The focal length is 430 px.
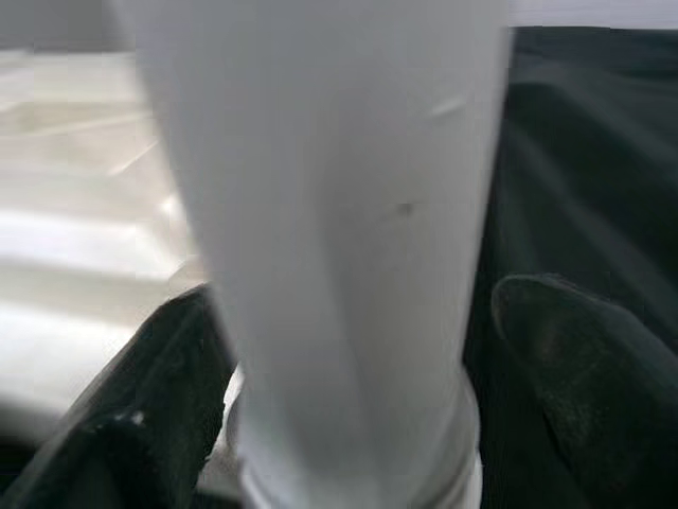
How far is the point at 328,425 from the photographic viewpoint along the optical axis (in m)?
0.077

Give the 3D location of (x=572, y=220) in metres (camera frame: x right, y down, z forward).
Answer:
(0.129, -0.016, 0.235)

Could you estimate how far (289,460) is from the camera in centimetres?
7.2

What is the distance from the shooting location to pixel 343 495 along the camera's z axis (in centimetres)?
7.1

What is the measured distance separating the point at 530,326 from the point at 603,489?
27 mm

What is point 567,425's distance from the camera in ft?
0.251

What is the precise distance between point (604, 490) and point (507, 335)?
1.10 inches

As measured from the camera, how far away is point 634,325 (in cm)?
8.7

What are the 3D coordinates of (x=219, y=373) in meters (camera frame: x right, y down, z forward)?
(-0.021, 0.022, 0.074)

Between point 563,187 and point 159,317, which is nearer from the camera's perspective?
point 159,317

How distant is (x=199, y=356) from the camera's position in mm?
67

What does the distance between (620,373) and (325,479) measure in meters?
0.051

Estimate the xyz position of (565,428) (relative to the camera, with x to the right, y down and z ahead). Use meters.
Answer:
(0.041, 0.032, 0.077)

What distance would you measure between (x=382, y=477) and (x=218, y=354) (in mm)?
35

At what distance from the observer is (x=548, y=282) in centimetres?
9.5

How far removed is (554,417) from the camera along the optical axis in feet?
0.265

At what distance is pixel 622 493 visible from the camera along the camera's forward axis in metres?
0.064
